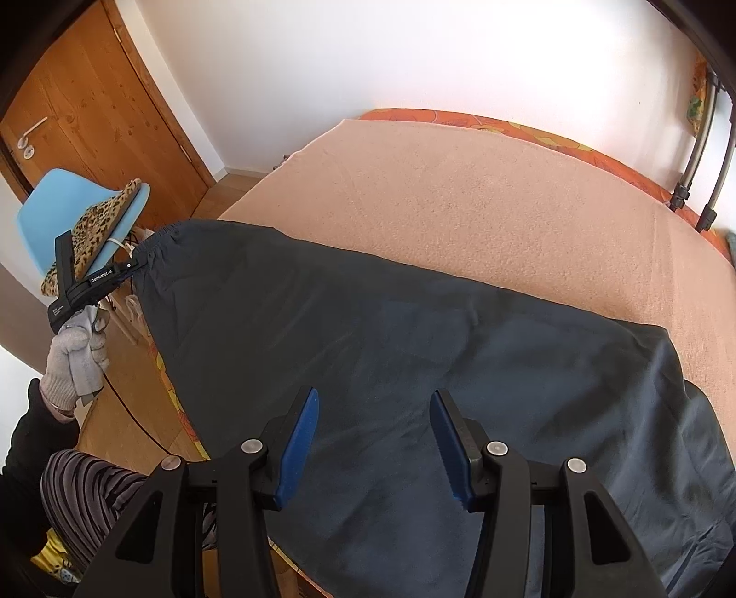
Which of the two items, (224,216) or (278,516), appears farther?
(224,216)

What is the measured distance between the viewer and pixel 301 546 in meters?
0.15

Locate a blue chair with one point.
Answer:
(60, 207)

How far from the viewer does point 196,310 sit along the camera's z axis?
0.28 meters

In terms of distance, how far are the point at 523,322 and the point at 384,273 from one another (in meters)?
0.12

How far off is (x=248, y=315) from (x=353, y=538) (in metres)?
0.21

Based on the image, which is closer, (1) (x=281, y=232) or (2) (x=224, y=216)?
(1) (x=281, y=232)

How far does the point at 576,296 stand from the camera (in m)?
0.20

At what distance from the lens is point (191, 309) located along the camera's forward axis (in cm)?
28.3

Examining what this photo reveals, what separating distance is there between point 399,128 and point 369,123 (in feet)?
0.27

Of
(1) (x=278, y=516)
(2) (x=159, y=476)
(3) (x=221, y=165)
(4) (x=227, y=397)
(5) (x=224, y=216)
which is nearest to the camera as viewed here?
(2) (x=159, y=476)

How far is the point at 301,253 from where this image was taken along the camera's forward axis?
271 mm

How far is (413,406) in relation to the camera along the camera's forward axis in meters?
0.18

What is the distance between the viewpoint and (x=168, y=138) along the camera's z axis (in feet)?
3.06

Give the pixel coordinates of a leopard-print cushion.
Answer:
[99,229]

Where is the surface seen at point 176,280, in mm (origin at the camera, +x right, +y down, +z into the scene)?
(-260, -51, 311)

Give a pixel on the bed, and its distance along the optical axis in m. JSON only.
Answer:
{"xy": [460, 202], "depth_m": 0.286}

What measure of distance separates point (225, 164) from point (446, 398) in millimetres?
1734

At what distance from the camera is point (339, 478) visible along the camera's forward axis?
16.9 cm

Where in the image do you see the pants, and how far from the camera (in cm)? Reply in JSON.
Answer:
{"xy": [414, 368], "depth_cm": 19.1}

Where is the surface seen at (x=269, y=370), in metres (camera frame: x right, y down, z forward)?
(-0.084, 0.043, 0.220)

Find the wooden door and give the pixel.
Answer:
[92, 115]
